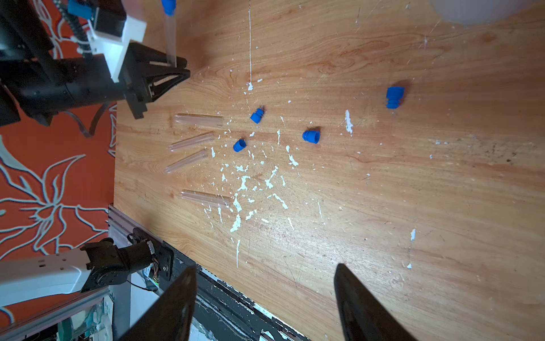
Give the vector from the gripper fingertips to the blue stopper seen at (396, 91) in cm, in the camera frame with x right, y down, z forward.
[14.1, -12.6, 11.2]

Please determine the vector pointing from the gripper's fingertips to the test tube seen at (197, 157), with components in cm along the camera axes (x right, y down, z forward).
[-14.7, -6.9, 31.0]

